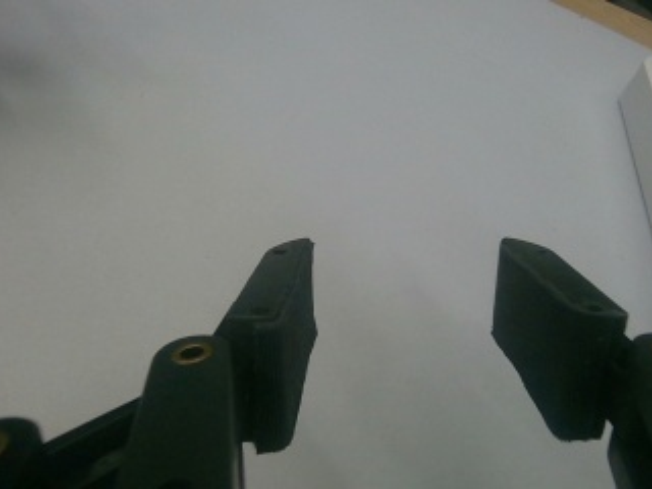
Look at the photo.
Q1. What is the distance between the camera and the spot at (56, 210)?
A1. about 0.239 meters

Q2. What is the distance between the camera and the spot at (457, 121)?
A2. about 0.284 meters

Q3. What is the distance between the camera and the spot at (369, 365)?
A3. about 0.186 meters

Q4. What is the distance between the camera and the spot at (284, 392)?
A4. about 0.073 meters

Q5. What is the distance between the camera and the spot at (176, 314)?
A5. about 0.202 meters

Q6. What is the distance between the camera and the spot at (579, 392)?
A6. about 0.072 meters

